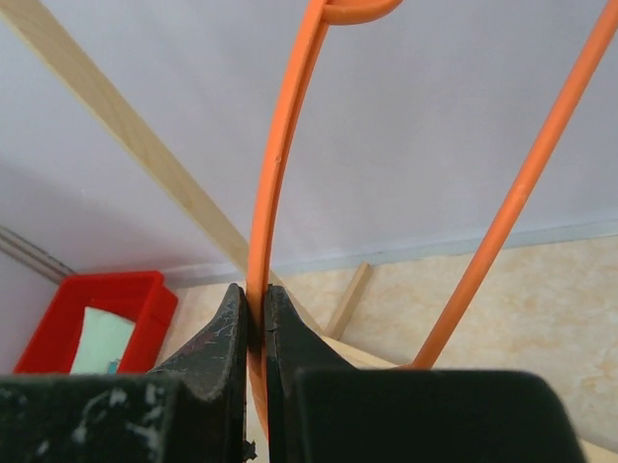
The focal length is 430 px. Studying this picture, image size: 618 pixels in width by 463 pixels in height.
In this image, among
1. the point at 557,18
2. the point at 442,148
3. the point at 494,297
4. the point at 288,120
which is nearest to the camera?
the point at 288,120

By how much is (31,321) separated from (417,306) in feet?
2.455

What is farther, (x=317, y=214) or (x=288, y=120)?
(x=317, y=214)

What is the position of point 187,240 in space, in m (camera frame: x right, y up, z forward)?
(-0.214, -0.016, 0.738)

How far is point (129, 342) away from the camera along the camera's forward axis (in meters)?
0.671

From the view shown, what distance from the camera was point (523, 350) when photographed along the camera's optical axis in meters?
0.503

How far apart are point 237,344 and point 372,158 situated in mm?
464

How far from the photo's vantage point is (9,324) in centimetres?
77.8

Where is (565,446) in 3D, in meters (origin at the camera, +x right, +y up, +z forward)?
(0.018, -0.016, 0.032)

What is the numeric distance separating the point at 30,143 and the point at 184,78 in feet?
0.938

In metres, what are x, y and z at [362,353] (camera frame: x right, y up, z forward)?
(0.066, -0.152, 0.537)

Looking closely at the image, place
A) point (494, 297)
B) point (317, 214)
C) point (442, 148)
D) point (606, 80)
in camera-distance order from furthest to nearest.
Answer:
point (317, 214), point (494, 297), point (442, 148), point (606, 80)

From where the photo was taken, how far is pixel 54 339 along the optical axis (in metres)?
0.817

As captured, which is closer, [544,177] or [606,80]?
[606,80]

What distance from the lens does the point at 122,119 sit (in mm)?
301

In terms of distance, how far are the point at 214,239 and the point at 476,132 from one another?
0.308 metres

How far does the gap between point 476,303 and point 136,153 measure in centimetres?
44.5

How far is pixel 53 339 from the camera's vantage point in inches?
32.08

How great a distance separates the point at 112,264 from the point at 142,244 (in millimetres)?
129

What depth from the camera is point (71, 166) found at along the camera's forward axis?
0.611 metres

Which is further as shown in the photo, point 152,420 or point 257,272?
point 257,272

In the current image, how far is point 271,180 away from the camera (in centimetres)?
12.0

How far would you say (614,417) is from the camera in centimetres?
43.6
